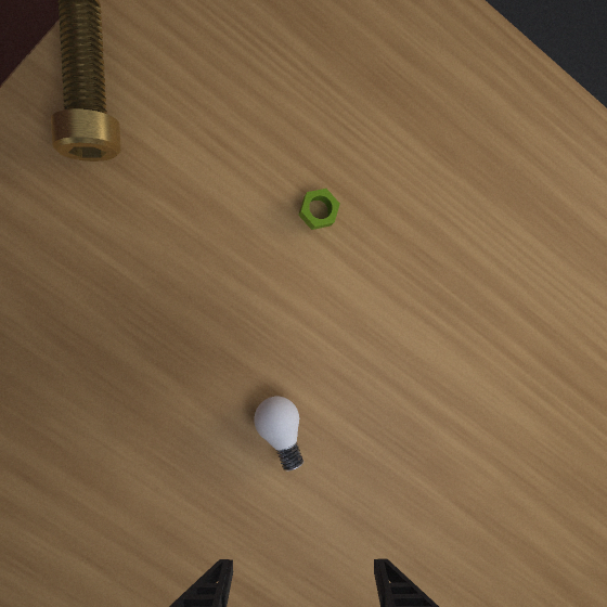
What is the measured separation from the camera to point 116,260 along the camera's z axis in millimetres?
256

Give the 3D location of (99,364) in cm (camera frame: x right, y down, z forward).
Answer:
(-10.6, 3.2, 25.2)

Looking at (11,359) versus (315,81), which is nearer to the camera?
(11,359)

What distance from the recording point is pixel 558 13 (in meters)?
1.005

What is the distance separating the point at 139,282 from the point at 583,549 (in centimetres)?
30.5

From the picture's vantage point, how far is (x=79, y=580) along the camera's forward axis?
0.247 m

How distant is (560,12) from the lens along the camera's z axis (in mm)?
1006

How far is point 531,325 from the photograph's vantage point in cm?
29.5

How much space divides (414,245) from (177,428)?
0.167 meters

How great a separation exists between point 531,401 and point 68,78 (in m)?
0.306

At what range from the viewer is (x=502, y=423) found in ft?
0.951

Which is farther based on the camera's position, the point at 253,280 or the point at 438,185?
the point at 438,185

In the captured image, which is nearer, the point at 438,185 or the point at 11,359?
the point at 11,359

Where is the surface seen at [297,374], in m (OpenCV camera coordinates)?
(-0.003, 0.039, 0.270)

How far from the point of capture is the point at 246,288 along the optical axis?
26.7 centimetres

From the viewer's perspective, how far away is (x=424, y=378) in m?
0.282

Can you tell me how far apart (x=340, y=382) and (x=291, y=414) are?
4.0 centimetres
